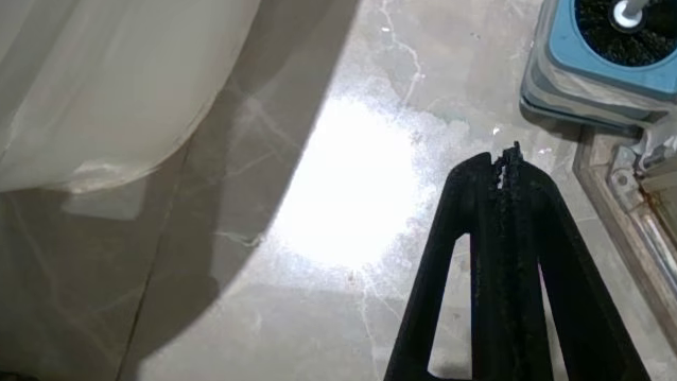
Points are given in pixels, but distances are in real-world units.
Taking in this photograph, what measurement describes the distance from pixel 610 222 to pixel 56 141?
435mm

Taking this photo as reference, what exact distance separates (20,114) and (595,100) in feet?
1.158

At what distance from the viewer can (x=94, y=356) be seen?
2.037 ft

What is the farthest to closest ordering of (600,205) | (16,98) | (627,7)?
(600,205) > (627,7) > (16,98)

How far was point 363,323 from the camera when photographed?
60.1 centimetres

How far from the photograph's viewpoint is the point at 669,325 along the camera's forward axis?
1.804 feet

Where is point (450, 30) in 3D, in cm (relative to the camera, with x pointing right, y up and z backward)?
(10.3, 14.7, -62.2)

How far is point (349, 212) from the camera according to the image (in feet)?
2.014

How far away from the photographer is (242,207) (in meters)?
0.625

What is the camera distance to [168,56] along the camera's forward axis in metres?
0.548

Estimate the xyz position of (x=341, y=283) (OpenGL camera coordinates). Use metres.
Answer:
(0.003, -0.082, -0.607)

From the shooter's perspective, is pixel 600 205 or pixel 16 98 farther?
pixel 600 205

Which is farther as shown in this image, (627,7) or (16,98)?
(627,7)

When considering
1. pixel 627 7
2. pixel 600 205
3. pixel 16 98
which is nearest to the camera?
pixel 16 98

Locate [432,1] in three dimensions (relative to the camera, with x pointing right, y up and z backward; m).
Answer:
(0.087, 0.174, -0.629)

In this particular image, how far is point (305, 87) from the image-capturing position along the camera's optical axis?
634 millimetres

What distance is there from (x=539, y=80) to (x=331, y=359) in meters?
0.297

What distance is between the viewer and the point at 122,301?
62.5 centimetres

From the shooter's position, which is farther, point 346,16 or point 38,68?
point 346,16

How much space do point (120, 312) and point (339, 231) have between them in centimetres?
20.3

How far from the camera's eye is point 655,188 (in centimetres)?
50.3

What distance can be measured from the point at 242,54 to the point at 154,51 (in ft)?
0.415
